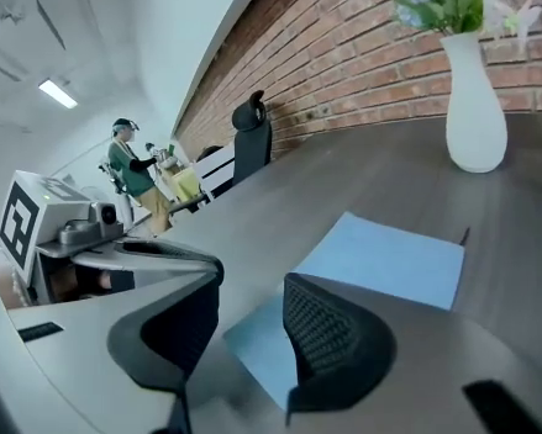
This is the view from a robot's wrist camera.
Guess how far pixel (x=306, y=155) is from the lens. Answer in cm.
61.2 cm
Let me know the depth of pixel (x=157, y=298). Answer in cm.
6.4 cm
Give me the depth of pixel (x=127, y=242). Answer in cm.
14.1 cm
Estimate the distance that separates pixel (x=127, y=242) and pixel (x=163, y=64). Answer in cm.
213.1 cm
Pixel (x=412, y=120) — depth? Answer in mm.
460 mm
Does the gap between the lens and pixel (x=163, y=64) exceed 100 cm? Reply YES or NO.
YES
